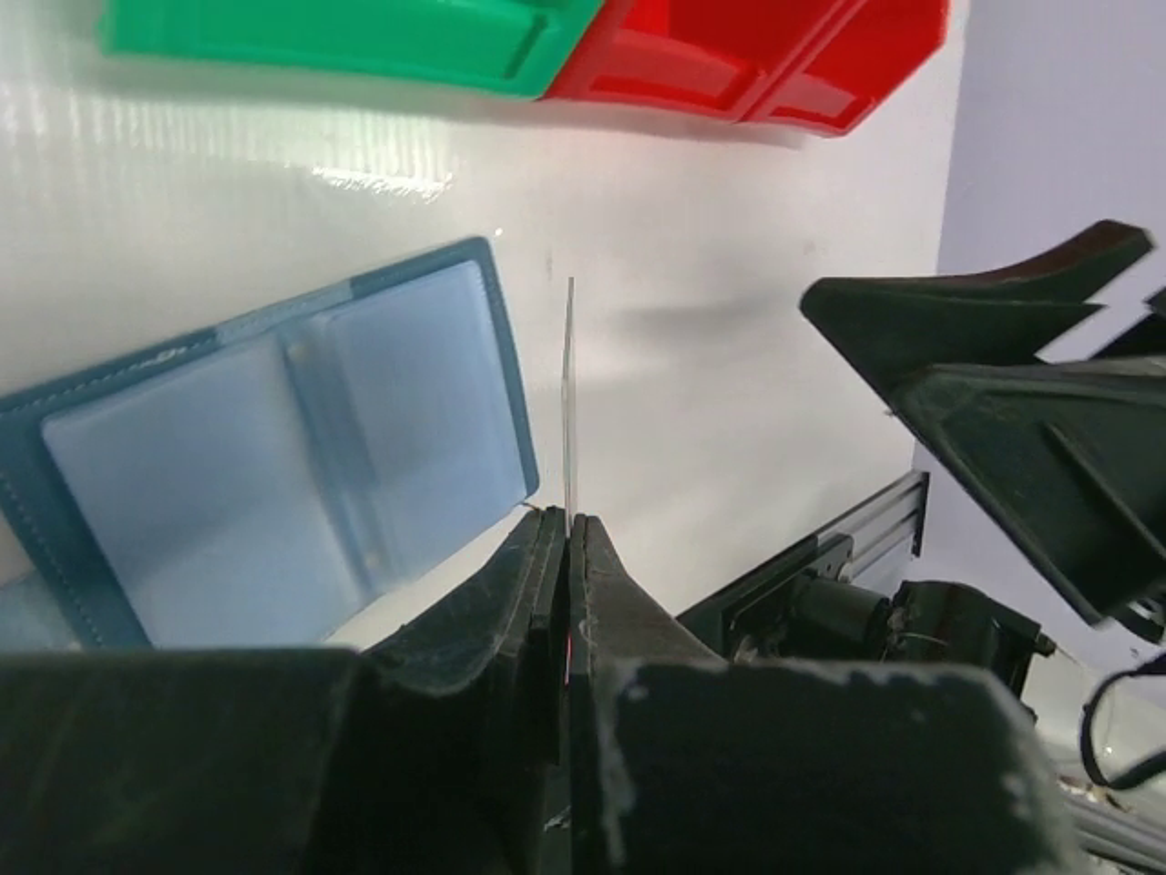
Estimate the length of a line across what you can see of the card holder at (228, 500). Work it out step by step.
True size ~ 15.6 cm
Edges: (37, 563), (522, 394)
Size in pixels = sqrt((522 - 37)**2 + (563 - 394)**2) = 514 px
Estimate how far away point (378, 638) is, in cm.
24.8
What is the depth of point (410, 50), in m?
0.18
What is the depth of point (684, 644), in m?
0.08
